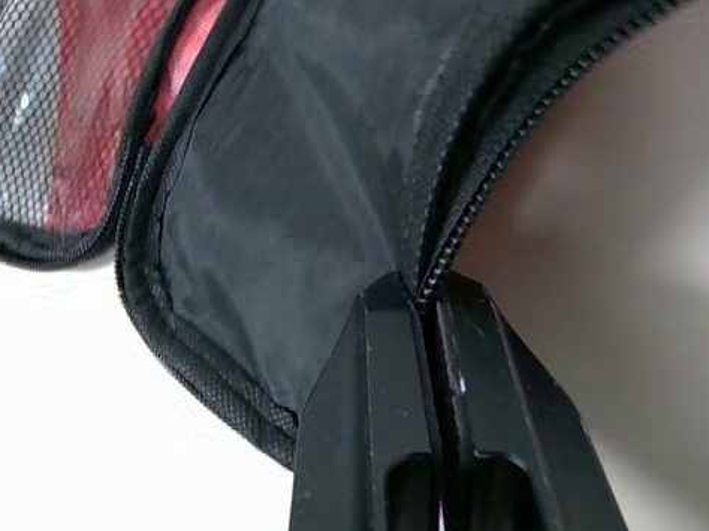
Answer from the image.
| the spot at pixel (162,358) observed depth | 6 inches |
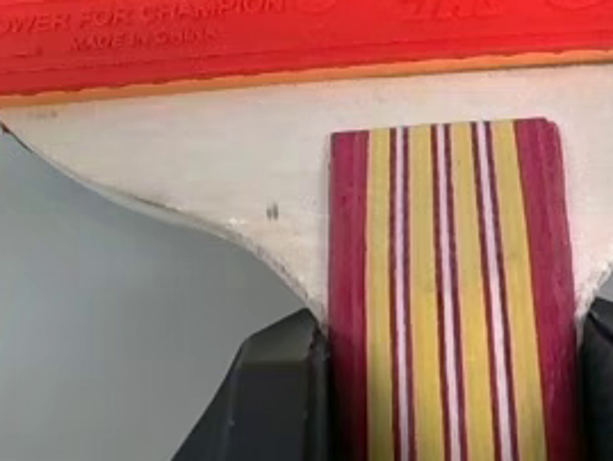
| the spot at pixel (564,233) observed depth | 4 inches |
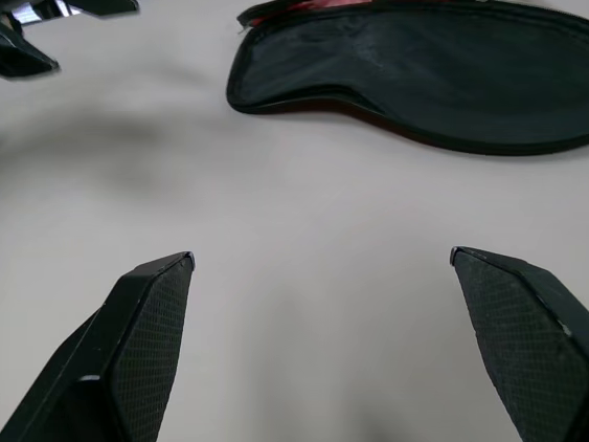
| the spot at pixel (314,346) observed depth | 6 inches |
